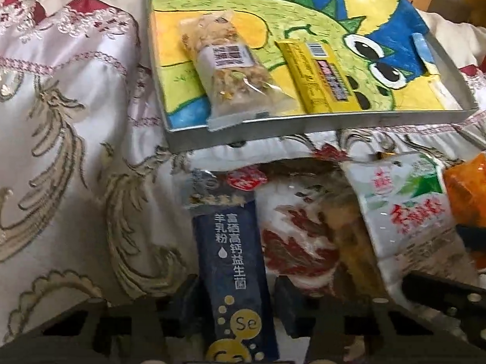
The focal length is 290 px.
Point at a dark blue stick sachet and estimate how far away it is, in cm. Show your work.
Location: (233, 274)
Edges: (206, 288), (266, 279)
Apparent size = √((266 − 206)² + (288 − 279)²) = 61 px
True size ≈ 2.9 cm
Distance = focal length × true size ÷ apparent size = 290 × 2.9 ÷ 61 = 13.8 cm
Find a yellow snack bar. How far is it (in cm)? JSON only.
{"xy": [322, 85], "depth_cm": 22.6}
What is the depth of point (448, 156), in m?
0.234
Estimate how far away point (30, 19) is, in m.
0.160
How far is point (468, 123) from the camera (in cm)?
26.6
